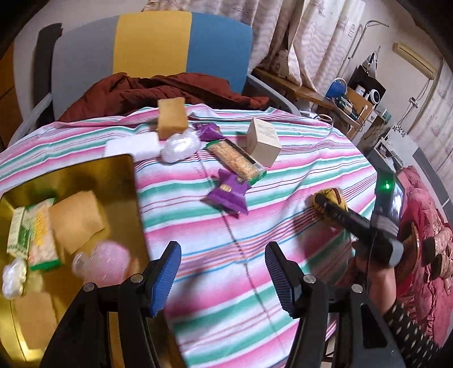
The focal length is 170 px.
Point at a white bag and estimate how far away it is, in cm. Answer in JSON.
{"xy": [180, 147], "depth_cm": 24.5}
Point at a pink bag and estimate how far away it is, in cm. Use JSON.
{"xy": [105, 263], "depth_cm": 12.8}
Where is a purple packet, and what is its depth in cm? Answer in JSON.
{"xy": [229, 194], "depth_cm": 22.2}
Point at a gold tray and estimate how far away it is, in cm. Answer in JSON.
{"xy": [93, 173], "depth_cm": 18.3}
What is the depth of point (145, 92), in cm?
38.7
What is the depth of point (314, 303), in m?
0.056
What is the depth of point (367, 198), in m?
0.370
